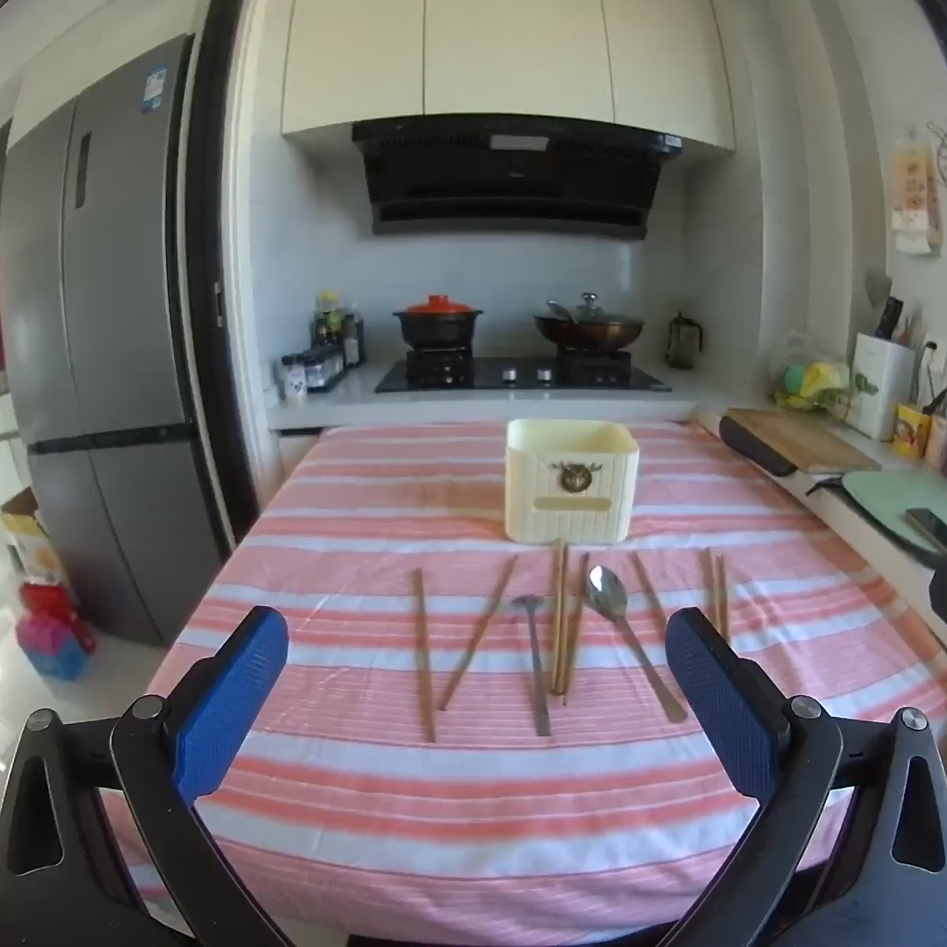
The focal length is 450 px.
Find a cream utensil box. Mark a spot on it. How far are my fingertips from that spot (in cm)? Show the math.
Where the fingertips would meet: pixel (474, 599), depth ≈ 13.1 cm
Cream utensil box: pixel (570, 471), depth ≈ 51.6 cm
Ahead = object depth − fingertip depth = 51.6 − 13.1 = 38.5 cm
Right of the fingertips ≈ 11.1 cm
Down from the fingertips ≈ -4.7 cm
Straight-line distance = √(ahead² + right² + down²) = √(38.5² + 11.1² + (-4.7)²) = 40.3 cm
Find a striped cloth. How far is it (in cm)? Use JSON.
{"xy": [492, 833], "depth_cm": 23.2}
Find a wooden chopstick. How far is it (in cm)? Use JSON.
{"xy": [497, 596], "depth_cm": 47.0}
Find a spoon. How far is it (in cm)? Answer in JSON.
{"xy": [606, 590], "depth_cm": 45.1}
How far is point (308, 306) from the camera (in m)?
1.24
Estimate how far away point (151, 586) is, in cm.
111.8
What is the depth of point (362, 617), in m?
0.44
